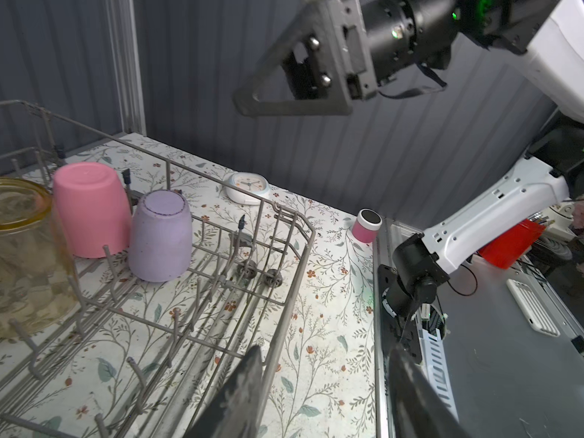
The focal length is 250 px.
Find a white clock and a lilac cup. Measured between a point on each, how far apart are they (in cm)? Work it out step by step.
White clock: pixel (248, 182), depth ≈ 62.6 cm
Lilac cup: pixel (162, 231), depth ≈ 30.7 cm
Offset across the image ≈ 9.7 cm
Depth offset = 62.6 − 30.7 = 31.9 cm
Total distance = √(offset across the image² + depth offset²) = √(9.7² + 31.9²) = 33.3 cm
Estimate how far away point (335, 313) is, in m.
0.451
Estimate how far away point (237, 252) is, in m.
0.420
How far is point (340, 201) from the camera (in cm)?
75.7
